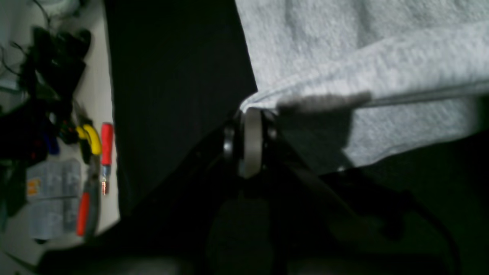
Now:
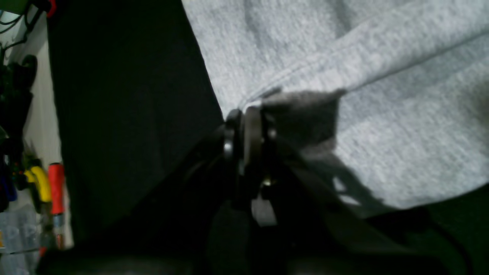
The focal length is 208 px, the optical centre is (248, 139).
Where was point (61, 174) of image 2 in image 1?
[112, 132]
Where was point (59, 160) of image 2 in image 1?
[111, 121]
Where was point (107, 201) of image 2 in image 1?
[152, 156]
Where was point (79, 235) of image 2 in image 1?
[124, 183]
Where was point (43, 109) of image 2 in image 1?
[97, 77]
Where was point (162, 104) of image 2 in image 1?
[208, 80]
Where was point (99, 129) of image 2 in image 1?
[149, 97]
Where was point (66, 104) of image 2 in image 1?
[120, 75]
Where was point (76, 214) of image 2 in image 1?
[122, 165]
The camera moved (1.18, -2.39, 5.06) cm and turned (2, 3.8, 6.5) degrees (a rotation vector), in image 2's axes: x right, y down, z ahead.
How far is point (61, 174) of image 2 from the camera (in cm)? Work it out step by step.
Same point in image 1: (112, 132)
Lens distortion: small
Corrected for the turn = (112, 132) rotated by (-2, -3.8, -6.5) degrees = (92, 156)
Shift in x = 92 - 61 = 31 px
Pixels from centre = 92 - 248 = -156 px
Depth = (focal length * move right - pixels from centre * move ahead) / shift = (208 * 1.18 - (-156) * 5.06) / 31 = (245.44 - (-789.36)) / 31 = 1034.8 / 31 = 33.4 cm
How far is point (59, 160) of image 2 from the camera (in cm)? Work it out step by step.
Same point in image 1: (111, 121)
Lens distortion: small
Corrected for the turn = (111, 121) rotated by (-2, -3.8, -6.5) degrees = (90, 145)
Shift in x = 90 - 59 = 31 px
Pixels from centre = 90 - 248 = -158 px
Depth = (focal length * move right - pixels from centre * move ahead) / shift = (208 * 1.18 - (-158) * 5.06) / 31 = (245.44 - (-799.48)) / 31 = 1044.92 / 31 = 33.7 cm
